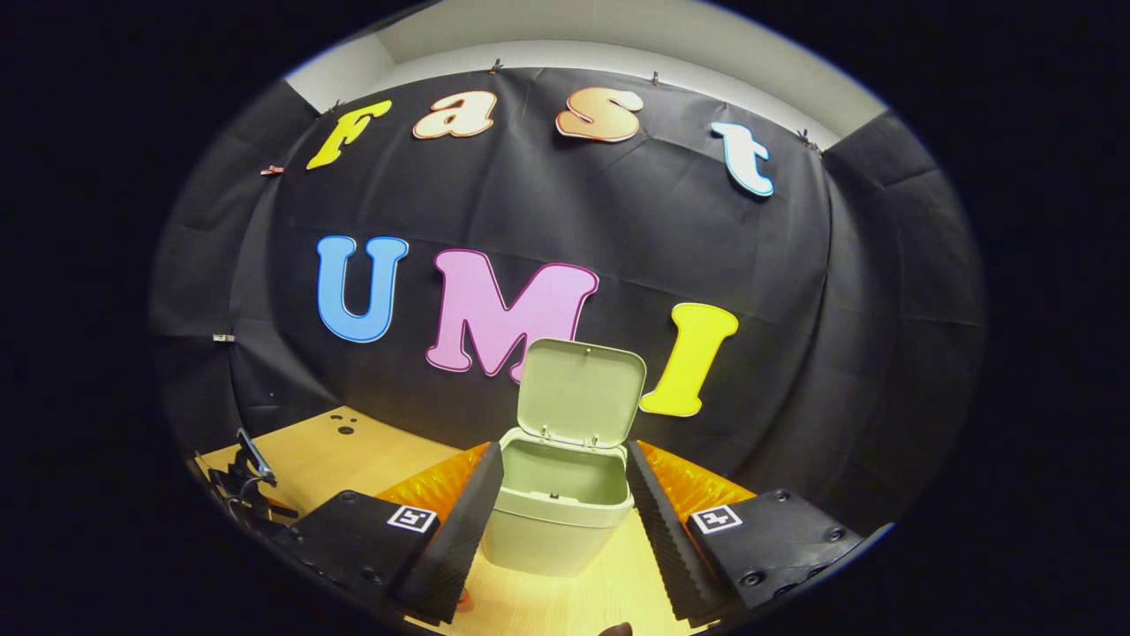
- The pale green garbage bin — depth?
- 25.5 centimeters.
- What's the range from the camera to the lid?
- 43.6 centimeters.
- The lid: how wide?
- 19.4 centimeters.
